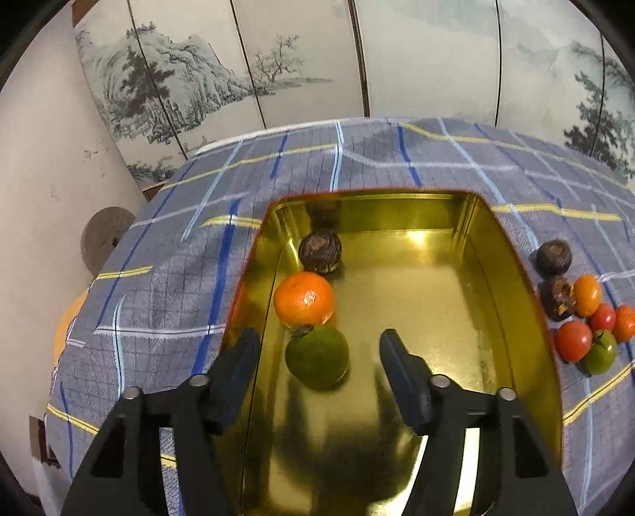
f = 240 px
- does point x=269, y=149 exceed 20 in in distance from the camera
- No.
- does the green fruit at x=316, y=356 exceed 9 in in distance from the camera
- No.
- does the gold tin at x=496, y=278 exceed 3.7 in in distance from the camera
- Yes.
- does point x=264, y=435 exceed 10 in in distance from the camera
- No.
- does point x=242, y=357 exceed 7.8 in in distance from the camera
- No.
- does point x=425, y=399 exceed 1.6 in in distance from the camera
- Yes.
